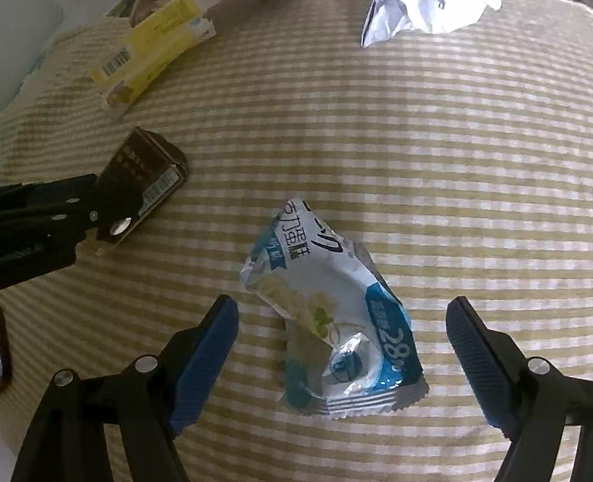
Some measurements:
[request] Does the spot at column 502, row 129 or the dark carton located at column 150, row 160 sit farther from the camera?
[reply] The dark carton located at column 150, row 160.
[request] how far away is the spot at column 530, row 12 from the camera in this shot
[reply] 17 centimeters.
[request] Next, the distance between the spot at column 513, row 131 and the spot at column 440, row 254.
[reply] 9 centimeters.
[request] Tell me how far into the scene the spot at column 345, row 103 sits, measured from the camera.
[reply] 18 centimeters.
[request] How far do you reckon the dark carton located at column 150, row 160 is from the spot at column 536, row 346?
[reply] 24 centimeters.
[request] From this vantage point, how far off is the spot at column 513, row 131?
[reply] 15 centimeters.
